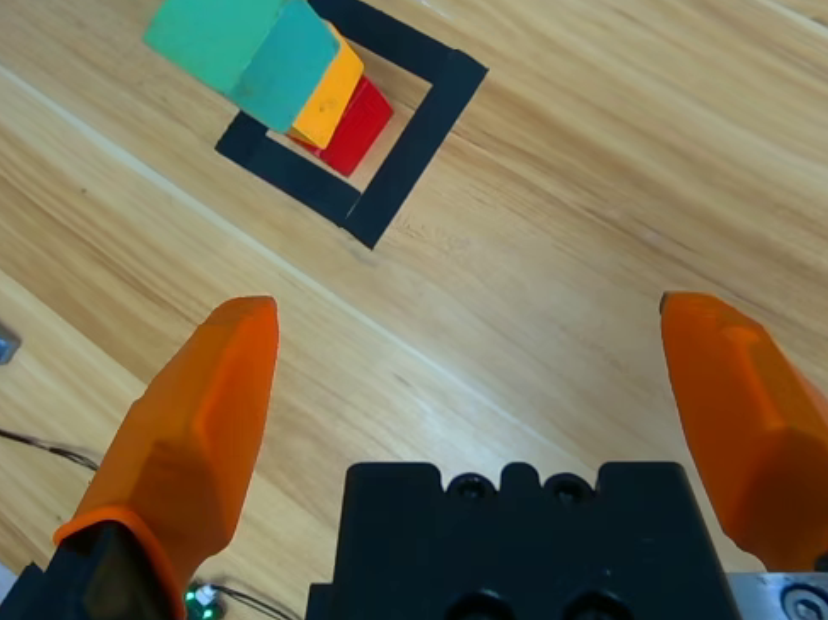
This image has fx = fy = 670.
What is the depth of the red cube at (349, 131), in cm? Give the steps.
Real span ≈ 4.2 cm
Endpoints: (321, 160), (384, 97)
Span in pixels = √((384 − 321)² + (160 − 97)²) = 89 px
Distance = focal length × real span ÷ span in pixels = 670 × 4.2 ÷ 89 = 31.6 cm
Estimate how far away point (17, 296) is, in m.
0.355
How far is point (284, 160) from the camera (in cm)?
33.2
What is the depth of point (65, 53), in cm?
36.6
